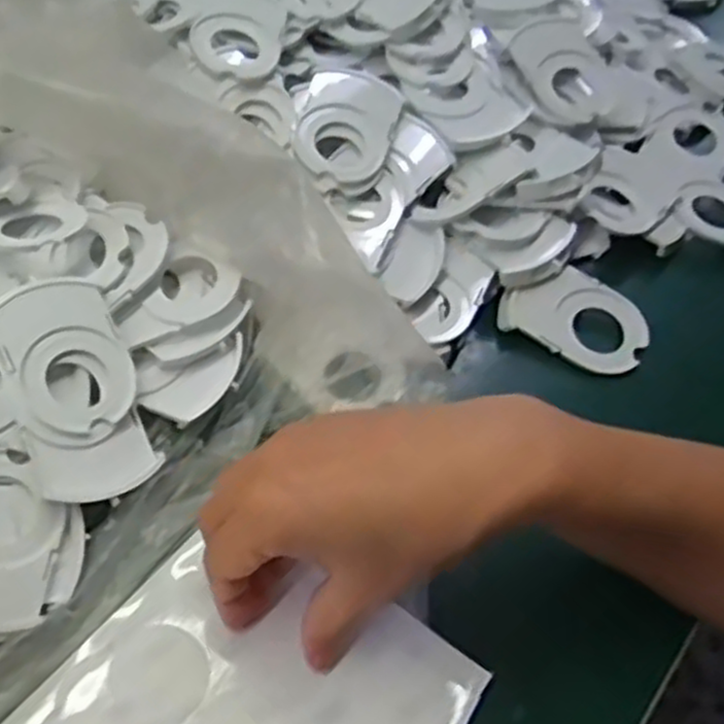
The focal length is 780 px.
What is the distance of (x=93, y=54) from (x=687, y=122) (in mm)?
397

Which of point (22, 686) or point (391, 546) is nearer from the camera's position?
point (391, 546)

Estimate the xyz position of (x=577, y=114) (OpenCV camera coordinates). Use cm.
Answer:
(12.9, -15.2, 50.6)

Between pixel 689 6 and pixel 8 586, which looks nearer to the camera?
pixel 8 586

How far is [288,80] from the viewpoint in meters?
0.480

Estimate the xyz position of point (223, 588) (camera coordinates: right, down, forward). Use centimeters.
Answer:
(-5.5, 8.9, 29.9)

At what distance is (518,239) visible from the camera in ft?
1.477

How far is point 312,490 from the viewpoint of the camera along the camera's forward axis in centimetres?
26.8

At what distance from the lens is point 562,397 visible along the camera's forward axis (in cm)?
44.1

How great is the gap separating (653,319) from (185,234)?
0.925 feet

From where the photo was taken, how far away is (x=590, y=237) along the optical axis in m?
0.494

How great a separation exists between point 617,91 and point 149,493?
400 millimetres

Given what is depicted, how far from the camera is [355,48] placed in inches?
19.43

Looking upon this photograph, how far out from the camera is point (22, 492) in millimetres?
328

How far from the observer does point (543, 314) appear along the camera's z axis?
442 mm

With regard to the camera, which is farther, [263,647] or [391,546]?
[263,647]

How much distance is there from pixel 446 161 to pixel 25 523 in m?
0.303

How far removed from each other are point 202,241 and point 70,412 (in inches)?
4.34

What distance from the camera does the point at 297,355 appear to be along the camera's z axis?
407 mm

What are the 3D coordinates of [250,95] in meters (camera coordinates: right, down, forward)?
(-0.067, -0.156, 0.456)

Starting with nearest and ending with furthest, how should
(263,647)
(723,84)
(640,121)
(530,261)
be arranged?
(263,647) < (530,261) < (640,121) < (723,84)

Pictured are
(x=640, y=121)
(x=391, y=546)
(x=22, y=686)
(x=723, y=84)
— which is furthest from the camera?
(x=723, y=84)

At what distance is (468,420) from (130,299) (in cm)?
18.6
